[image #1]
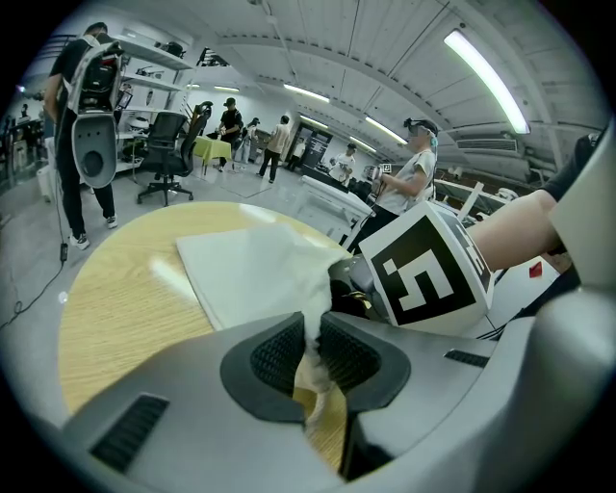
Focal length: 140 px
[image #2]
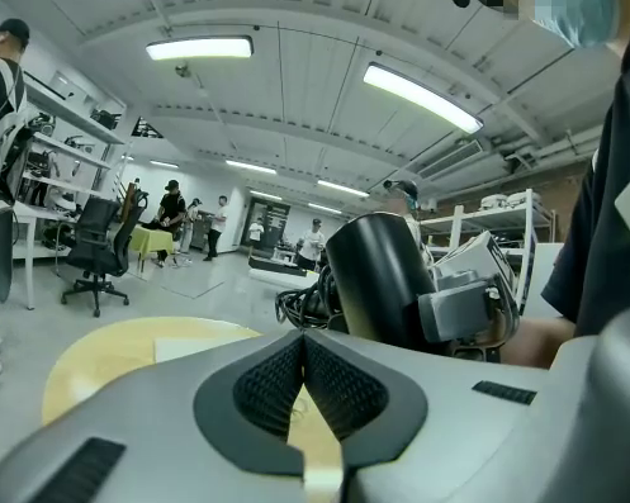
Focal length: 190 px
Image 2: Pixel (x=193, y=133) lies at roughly 138.8 inches from the camera.
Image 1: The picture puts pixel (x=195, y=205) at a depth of 11.9 inches.
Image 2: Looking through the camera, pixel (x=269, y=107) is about 97.7 inches away.
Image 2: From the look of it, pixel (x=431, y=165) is 109.2 inches from the camera.
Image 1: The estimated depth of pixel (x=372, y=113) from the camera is 120.7 inches.
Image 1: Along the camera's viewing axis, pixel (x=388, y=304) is 3.8 inches out.
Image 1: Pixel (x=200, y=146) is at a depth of 80.4 inches.
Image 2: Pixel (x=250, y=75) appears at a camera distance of 71.5 inches.
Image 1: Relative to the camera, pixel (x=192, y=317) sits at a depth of 5.6 inches.
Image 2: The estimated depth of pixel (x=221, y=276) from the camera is 143.0 inches.
